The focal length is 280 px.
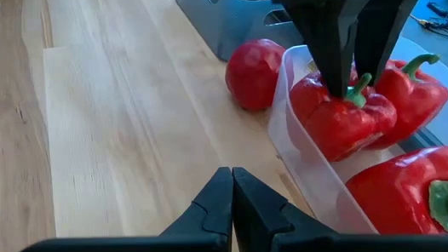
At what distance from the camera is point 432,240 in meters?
0.037

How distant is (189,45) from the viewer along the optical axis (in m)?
0.345

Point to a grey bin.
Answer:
(225, 16)

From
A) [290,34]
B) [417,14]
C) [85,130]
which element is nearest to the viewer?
[85,130]

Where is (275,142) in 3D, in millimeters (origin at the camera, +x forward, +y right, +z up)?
(260, 48, -16)

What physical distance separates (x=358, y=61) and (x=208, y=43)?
0.193m

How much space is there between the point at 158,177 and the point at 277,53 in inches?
6.00

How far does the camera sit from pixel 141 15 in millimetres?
373

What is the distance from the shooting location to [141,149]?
23.9cm

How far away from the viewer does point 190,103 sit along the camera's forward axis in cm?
28.3

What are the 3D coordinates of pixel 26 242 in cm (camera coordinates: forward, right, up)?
(17.7, -13.5, -7.9)

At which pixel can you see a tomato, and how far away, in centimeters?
(256, 74), 25.3 centimeters

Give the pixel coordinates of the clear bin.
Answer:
[299, 162]

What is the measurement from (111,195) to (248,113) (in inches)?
6.00

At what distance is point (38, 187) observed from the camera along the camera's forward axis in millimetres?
202

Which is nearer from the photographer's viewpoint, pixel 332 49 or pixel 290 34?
pixel 332 49

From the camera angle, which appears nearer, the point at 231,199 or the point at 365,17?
the point at 231,199

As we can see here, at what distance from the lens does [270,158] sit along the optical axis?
0.257m

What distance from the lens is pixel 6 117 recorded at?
236 mm

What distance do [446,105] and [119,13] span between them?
37.6cm
